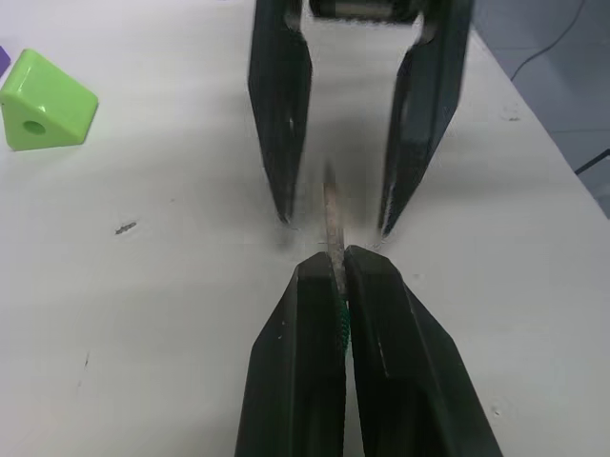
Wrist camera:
Q: How far does the camera sit from point [9, 251]?
A: Around 5.2 inches
Q: closer one? point [99, 399] / point [272, 206]
A: Point [99, 399]
Q: please estimate depth for point [418, 281]
A: Around 4.6 inches
Q: How much distance separates the camera from point [429, 147]?
A: Around 3.9 inches
Q: Out of point [421, 233] and point [200, 395], which one is the farther away?
A: Point [421, 233]
